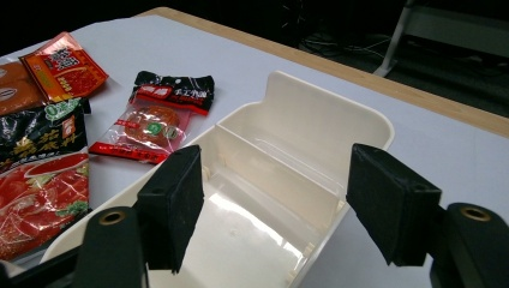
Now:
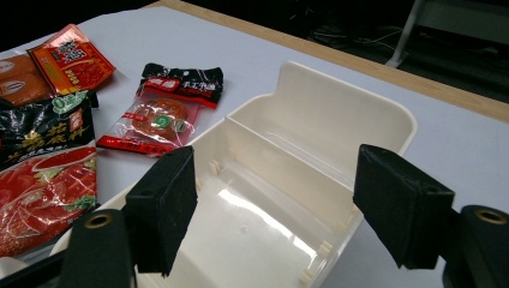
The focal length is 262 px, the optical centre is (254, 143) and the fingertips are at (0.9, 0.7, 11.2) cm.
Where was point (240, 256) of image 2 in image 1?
[229, 258]
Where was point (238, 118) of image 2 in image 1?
[227, 125]
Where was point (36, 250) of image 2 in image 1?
[28, 255]
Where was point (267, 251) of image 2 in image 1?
[255, 253]
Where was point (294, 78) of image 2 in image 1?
[281, 87]
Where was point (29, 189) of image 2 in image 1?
[21, 194]
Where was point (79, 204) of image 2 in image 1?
[71, 209]
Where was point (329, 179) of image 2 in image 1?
[313, 183]
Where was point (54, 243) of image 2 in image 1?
[46, 247]
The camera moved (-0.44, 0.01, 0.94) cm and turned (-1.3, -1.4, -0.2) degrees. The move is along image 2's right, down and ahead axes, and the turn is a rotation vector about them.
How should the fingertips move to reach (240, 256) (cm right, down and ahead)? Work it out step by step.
Same point in image 1: (229, 258)
Lens distortion: small
Corrected for the turn = (229, 258) rotated by (1.3, 1.4, 0.2) degrees = (235, 251)
Shift in x = 235 − 240 = -5 px, too small to triangulate
Depth ≈ 20.5 cm
Right of the camera = (x − centre x) × depth / focal length = (240 − 254) × 20.5 / 262 = -1.1 cm
Down from the camera = (y − centre y) × depth / focal length = (256 − 143) × 20.5 / 262 = 8.8 cm
From the fingertips = (right, down, depth) − fingertips = (-1.1, 8.8, 20.5) − (0.9, 0.7, 11.2) = (-2.0, 8.1, 9.3) cm
Between the fingers? no
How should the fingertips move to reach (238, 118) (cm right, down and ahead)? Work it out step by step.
Same point in image 1: (227, 125)
Lens distortion: small
Corrected for the turn = (227, 125) rotated by (1.3, 1.4, 0.2) degrees = (233, 119)
Shift in x = 233 − 238 = -5 px, too small to triangulate
Depth ≈ 25.3 cm
Right of the camera = (x − centre x) × depth / focal length = (238 − 254) × 25.3 / 262 = -1.5 cm
Down from the camera = (y − centre y) × depth / focal length = (118 − 143) × 25.3 / 262 = -2.4 cm
From the fingertips = (right, down, depth) − fingertips = (-1.5, -2.4, 25.3) − (0.9, 0.7, 11.2) = (-2.4, -3.1, 14.1) cm
Between the fingers? no
